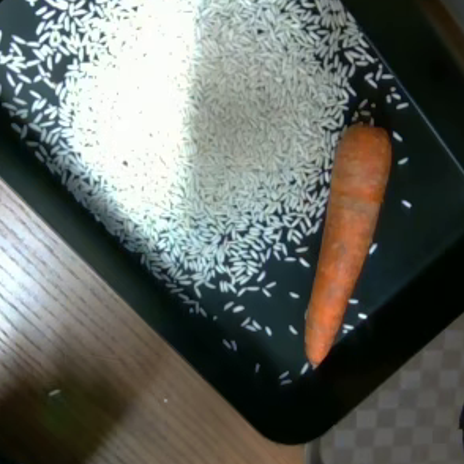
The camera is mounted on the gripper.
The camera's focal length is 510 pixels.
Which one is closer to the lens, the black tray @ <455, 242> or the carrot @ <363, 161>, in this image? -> The carrot
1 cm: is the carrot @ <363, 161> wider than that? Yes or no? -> Yes
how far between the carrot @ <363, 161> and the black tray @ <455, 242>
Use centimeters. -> 8.7 cm
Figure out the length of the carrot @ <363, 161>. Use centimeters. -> 12.8 cm
